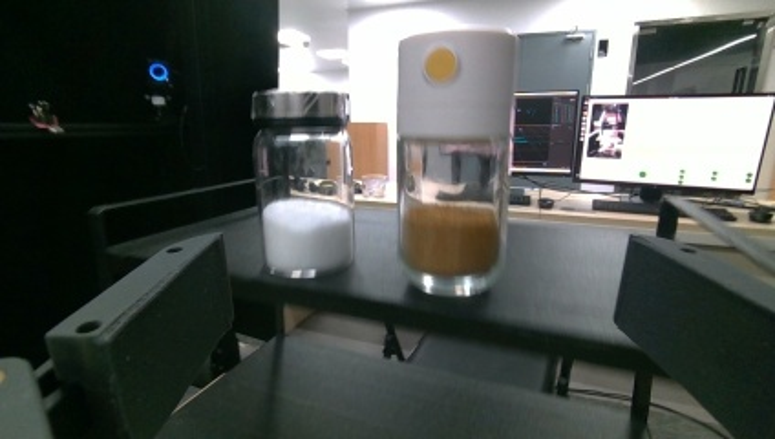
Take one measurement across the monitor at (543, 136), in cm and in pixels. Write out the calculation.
True size ≈ 33.7 cm
Edges: (542, 174), (546, 92)
Apparent size = √((546 - 542)² + (174 - 92)²) = 82 px
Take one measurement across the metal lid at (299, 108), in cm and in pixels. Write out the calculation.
True size ≈ 2.7 cm
Edges: (299, 122), (300, 93)
Apparent size = √((300 - 299)² + (122 - 93)²) = 29 px
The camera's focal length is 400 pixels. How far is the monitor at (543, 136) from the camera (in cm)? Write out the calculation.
Distance = focal length × true size / apparent size = 400 × 33.7 / 82 = 164.4 cm
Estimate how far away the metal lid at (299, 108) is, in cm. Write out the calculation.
Distance = focal length × true size / apparent size = 400 × 2.7 / 29 = 37.2 cm
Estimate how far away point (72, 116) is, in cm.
121.2
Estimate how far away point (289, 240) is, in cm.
38.7
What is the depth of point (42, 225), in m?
1.098
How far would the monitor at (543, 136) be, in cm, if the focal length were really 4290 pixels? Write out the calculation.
Distance = focal length × true size / apparent size = 4290 × 33.7 / 82 = 1763.1 cm
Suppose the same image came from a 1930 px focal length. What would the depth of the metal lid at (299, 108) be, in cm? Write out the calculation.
Distance = focal length × true size / apparent size = 1930 × 2.7 / 29 = 179.7 cm
